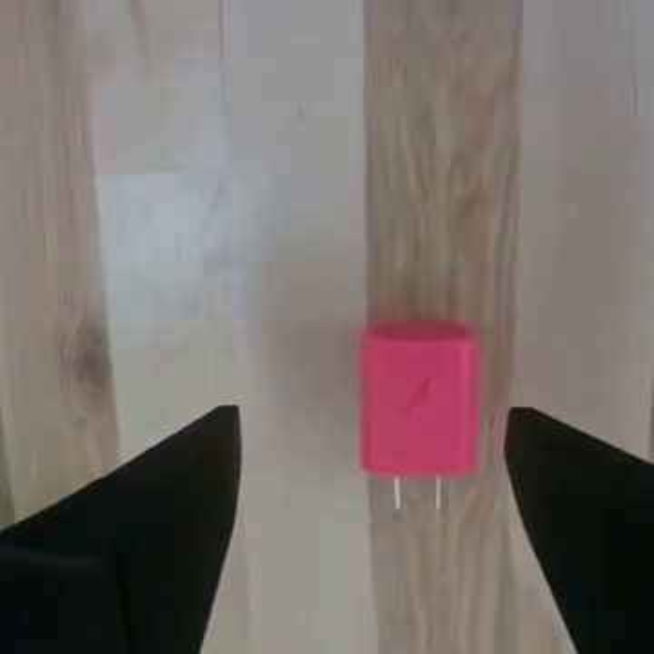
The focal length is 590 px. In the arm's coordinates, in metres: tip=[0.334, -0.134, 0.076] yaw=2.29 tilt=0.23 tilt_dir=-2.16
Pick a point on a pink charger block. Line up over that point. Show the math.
Pink charger block: at (422, 353)
Spot straight below the gripper: (373, 382)
Error right in the picture ≈ 0.013 m
Error up in the picture ≈ 0.009 m
Picture right, in the arm's axes = (cos(yaw), sin(yaw)) = (cos(2.29), sin(2.29)) = (-0.659, 0.752)
Picture up, in the arm's axes = (-sin(yaw), cos(yaw)) = (-0.752, -0.659)
Move = error right × picture right + error up × picture up = 0.013 × (-0.659, 0.752) + 0.009 × (-0.752, -0.659) = (-0.015, 0.004) m
Target = tip + move = (0.334, -0.134) + (-0.015, 0.004) = (0.319, -0.130) m
Distance to move = √((-0.015)² + 0.004²) = 0.016 m
Lined up already (within 0.02 m)? 0.016 < 0.02, so yes
